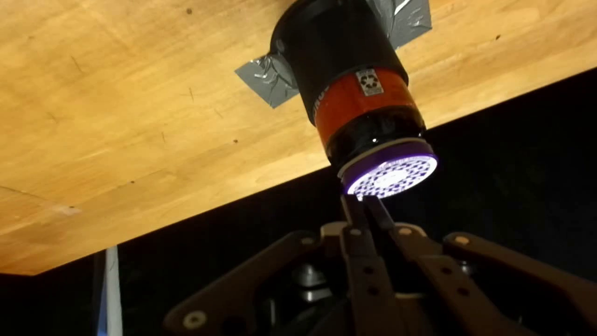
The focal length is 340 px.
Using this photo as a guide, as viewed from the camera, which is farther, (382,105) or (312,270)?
(382,105)

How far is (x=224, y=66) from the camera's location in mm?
281

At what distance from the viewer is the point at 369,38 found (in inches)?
9.56

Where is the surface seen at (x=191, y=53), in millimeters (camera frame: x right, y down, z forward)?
(-82, -89, 261)

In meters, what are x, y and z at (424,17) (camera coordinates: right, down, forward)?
(0.107, -0.130, 0.294)

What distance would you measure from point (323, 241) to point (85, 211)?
42.4 cm

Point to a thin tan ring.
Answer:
(380,146)

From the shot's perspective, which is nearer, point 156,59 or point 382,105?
point 382,105

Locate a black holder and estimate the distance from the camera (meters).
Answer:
(337, 44), 0.238 meters

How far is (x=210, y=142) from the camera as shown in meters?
0.378

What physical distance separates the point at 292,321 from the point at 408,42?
0.924 ft

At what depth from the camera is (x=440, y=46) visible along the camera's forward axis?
1.103 ft

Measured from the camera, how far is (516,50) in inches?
14.86

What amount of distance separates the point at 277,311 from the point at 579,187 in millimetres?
829

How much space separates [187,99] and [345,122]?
6.26 inches

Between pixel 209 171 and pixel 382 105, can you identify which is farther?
pixel 209 171

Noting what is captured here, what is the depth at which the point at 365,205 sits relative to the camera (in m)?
0.162

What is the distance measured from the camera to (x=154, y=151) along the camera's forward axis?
1.197ft

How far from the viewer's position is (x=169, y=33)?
0.239 meters
